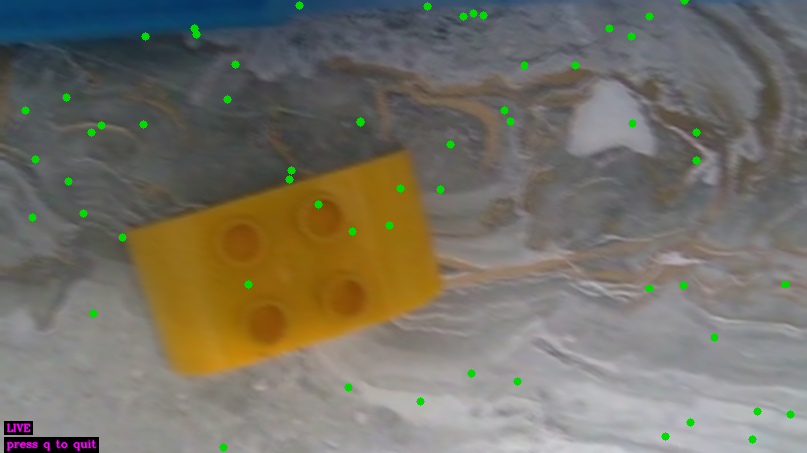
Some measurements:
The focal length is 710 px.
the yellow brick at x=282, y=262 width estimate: 31 mm
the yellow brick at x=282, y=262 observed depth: 137 mm
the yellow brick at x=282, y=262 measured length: 59 mm
